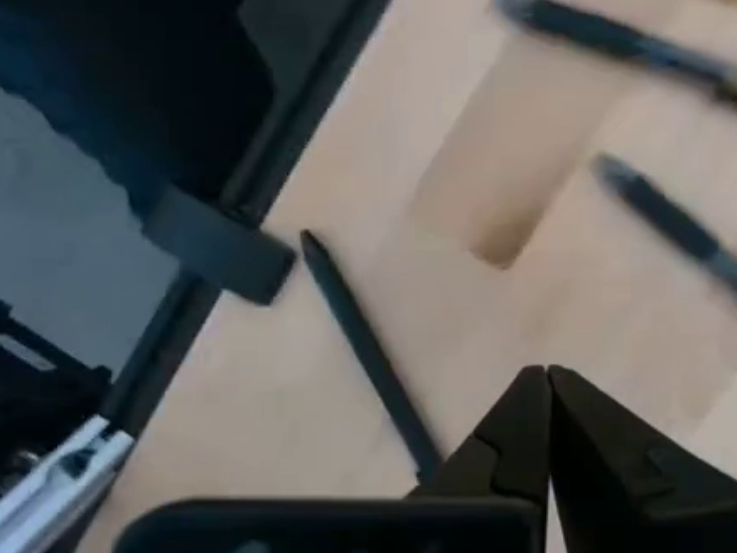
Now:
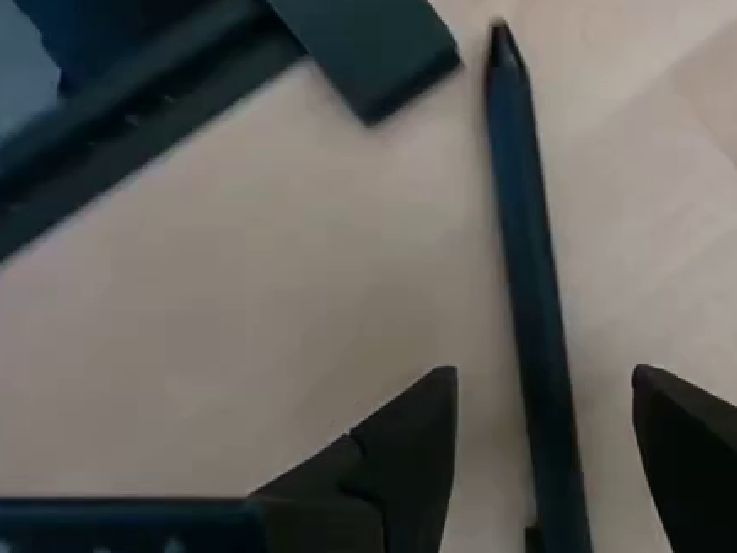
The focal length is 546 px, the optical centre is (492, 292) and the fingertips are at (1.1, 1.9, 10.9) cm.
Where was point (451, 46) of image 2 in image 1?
[286, 252]
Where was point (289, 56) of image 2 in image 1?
[217, 287]
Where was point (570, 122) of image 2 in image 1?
[361, 264]
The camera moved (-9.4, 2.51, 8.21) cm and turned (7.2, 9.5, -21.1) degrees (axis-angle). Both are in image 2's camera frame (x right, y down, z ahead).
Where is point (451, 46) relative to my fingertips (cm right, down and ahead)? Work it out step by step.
In image 1: (286, 252)
Lens distortion: small
Corrected for the turn = (286, 252) rotated by (-7.2, -9.5, 21.1) degrees = (198, 225)
Parallax in x = 198 - 451 = -253 px
Pixels from centre = 198 - 492 = -294 px
Depth = (focal length * move right - pixels from centre * move ahead) / parallax = (546 * (-9.4) - (-294) * 8.21) / (-253) = (-5132.4 - (-2413.74)) / (-253) = -2718.66 / (-253) = 10.7 cm
Right of the camera = (x - centre x) * depth / focal length = (451 - 492) * 10.7 / 546 = -0.8 cm
Down from the camera = (y - centre y) * depth / focal length = (46 - 292) * 10.7 / 546 = -4.8 cm
From the fingertips = (right, down, depth) - fingertips = (-0.8, -4.8, 10.7) - (1.1, 1.9, 10.9) = (-1.9, -6.7, -0.2) cm
Between the fingers? no
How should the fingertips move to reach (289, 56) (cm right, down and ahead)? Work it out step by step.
In image 1: (217, 287)
Lens distortion: small
Corrected for the turn = (217, 287) rotated by (-7.2, -9.5, 21.1) degrees = (106, 231)
Parallax in x = 106 - 289 = -183 px
Pixels from centre = 106 - 492 = -386 px
Depth = (focal length * move right - pixels from centre * move ahead) / parallax = (546 * (-9.4) - (-386) * 8.21) / (-183) = (-5132.4 - (-3169.06)) / (-183) = -1963.34 / (-183) = 10.7 cm
Right of the camera = (x - centre x) * depth / focal length = (289 - 492) * 10.7 / 546 = -4.0 cm
Down from the camera = (y - centre y) * depth / focal length = (56 - 292) * 10.7 / 546 = -4.6 cm
From the fingertips = (right, down, depth) - fingertips = (-4.0, -4.6, 10.7) - (1.1, 1.9, 10.9) = (-5.1, -6.5, -0.2) cm
Between the fingers? no
